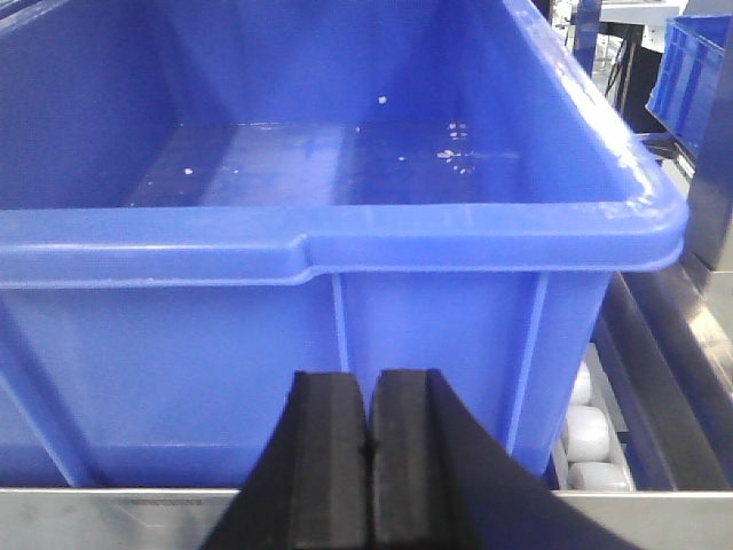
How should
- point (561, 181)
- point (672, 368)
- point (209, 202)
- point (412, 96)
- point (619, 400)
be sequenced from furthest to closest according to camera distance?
point (412, 96) > point (209, 202) > point (619, 400) > point (672, 368) > point (561, 181)

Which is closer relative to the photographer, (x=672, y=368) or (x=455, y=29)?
(x=672, y=368)

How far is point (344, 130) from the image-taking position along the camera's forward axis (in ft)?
2.036

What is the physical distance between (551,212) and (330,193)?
0.354 metres

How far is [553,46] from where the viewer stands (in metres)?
0.296

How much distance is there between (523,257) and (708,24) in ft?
3.186

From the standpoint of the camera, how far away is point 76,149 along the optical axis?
0.430 m

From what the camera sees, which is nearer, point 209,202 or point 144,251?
point 144,251

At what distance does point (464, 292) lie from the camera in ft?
0.659

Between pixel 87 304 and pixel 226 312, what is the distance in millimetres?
49

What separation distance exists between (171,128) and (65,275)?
1.566 ft

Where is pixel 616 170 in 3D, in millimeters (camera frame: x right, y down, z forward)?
(83, -28, 192)

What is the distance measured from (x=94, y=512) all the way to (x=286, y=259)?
18.3cm

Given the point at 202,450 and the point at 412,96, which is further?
the point at 412,96

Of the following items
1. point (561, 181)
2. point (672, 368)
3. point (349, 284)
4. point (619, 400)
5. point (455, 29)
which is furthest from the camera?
point (455, 29)

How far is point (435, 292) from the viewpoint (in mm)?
201

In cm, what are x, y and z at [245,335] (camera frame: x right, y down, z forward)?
(-4.5, 3.0, 21.2)

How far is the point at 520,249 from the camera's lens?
0.558 ft

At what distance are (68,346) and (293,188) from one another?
0.322 m

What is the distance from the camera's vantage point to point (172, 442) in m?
0.259

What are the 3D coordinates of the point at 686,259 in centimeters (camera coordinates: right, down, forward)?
(20.5, 0.3, 37.1)

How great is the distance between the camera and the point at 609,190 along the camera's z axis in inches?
7.63

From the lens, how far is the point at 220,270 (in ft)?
0.570
